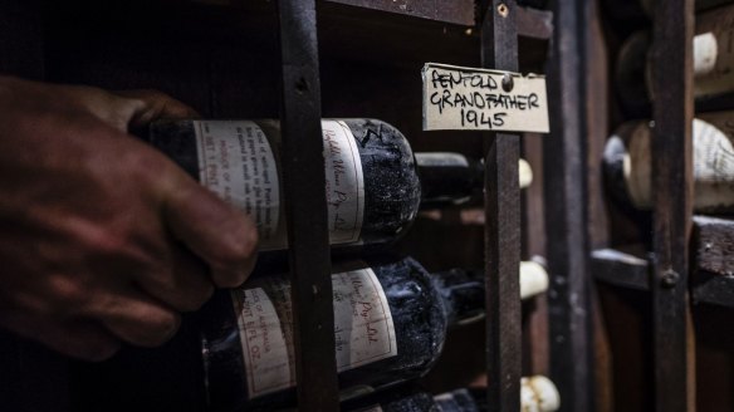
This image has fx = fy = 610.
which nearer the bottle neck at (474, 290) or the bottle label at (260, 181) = the bottle label
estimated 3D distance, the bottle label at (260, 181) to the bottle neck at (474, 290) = 0.232 m
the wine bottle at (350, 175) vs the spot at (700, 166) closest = the wine bottle at (350, 175)
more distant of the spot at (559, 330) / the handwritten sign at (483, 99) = the spot at (559, 330)
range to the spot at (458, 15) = 0.433 m
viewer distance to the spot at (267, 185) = 0.349 m
